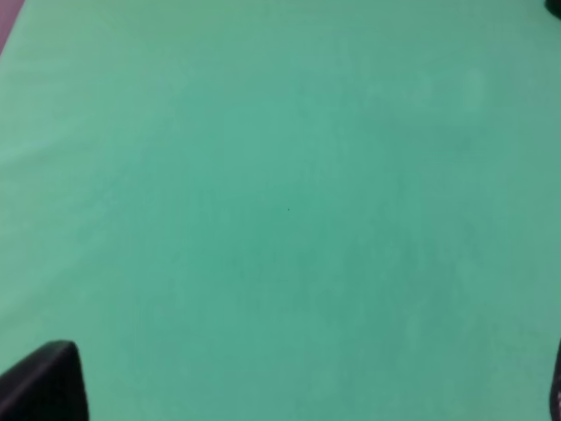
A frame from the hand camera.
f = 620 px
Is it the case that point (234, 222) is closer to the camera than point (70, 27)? Yes.
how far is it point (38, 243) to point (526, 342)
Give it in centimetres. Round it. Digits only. 29
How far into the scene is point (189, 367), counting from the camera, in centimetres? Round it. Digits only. 34
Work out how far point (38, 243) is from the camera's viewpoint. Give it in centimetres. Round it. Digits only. 38
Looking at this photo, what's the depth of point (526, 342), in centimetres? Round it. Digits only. 35
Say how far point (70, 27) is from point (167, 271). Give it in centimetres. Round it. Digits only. 23
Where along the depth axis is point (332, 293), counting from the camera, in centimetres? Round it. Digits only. 37
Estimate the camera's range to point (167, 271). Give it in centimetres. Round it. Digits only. 37
